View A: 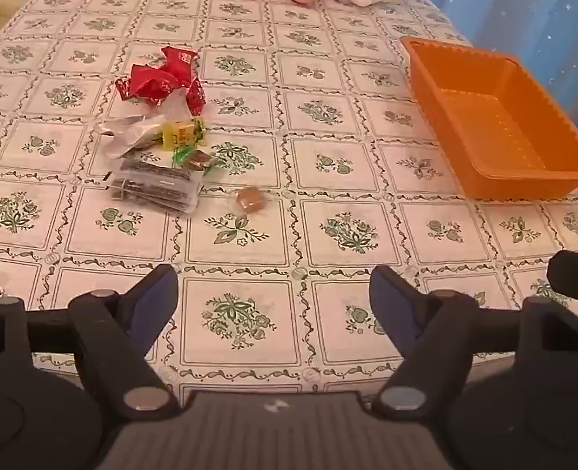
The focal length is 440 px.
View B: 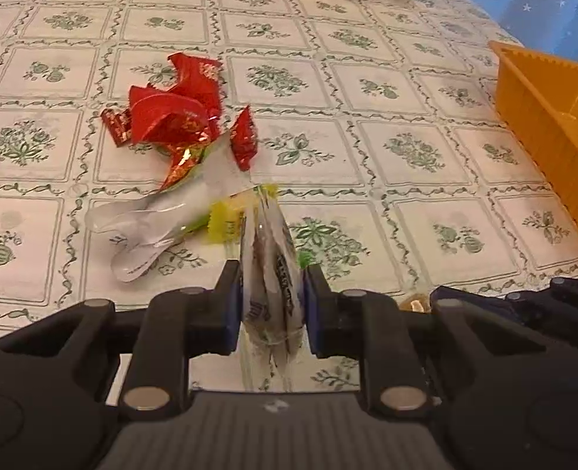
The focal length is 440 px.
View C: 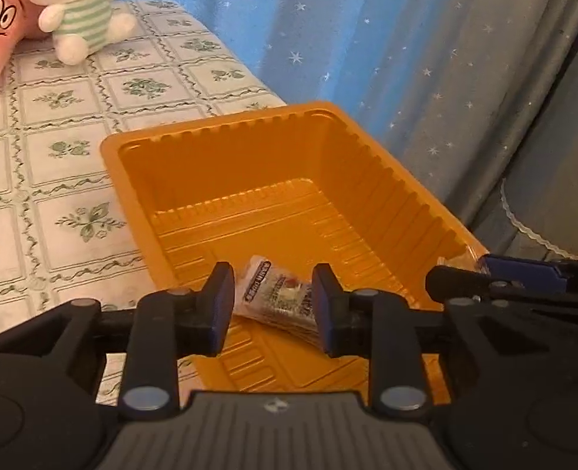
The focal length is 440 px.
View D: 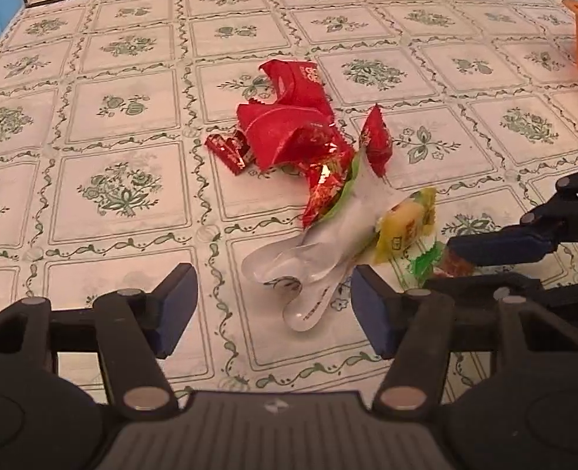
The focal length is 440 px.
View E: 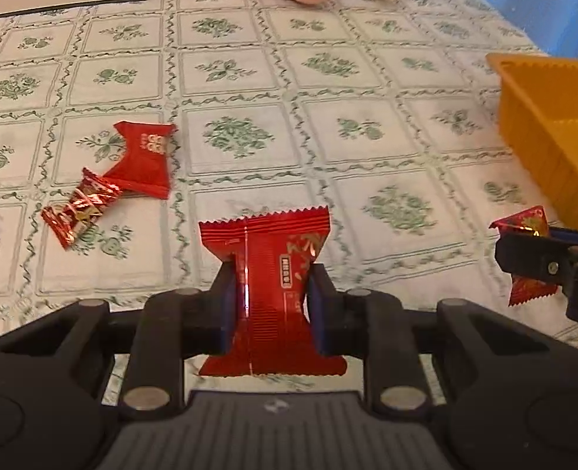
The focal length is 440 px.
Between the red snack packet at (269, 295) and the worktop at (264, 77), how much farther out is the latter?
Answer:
23.0 centimeters
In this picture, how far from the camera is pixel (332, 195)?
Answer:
30.8 centimeters
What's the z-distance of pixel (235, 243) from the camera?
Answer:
15.7 centimeters
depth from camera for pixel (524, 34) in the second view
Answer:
86.1 centimeters
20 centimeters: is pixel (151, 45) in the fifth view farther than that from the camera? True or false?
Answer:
true
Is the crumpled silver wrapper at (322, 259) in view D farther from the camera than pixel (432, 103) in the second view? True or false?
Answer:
false
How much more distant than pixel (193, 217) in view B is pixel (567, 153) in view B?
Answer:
8.9 centimeters
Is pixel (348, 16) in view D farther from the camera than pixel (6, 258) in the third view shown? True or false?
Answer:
true
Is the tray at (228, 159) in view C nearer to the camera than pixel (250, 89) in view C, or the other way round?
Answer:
the tray at (228, 159) in view C
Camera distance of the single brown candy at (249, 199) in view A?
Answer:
38.8 centimeters
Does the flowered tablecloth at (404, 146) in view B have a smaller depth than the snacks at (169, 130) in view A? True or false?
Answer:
true
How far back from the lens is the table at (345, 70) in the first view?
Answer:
57.1 centimeters
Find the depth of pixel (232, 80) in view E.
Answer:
36.7 centimeters
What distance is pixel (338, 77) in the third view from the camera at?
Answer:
91.5 centimeters
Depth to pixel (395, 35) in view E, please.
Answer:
45.5 centimeters
